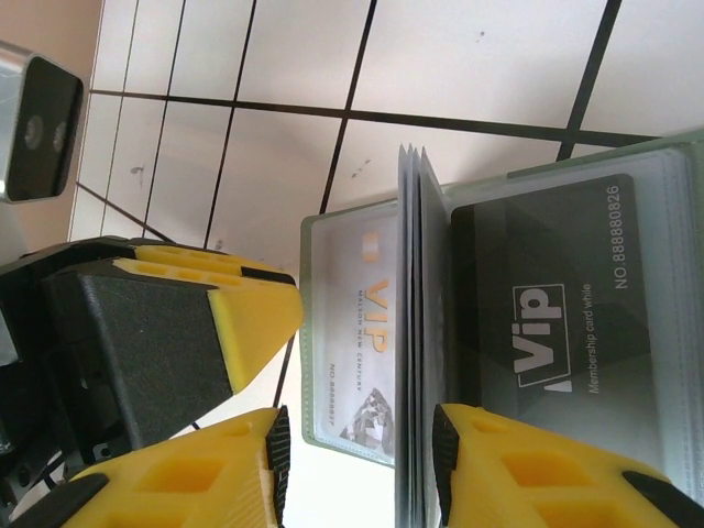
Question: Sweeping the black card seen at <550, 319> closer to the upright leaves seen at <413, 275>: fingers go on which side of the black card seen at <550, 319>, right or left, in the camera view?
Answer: right

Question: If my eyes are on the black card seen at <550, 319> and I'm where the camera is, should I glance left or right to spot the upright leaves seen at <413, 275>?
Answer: left

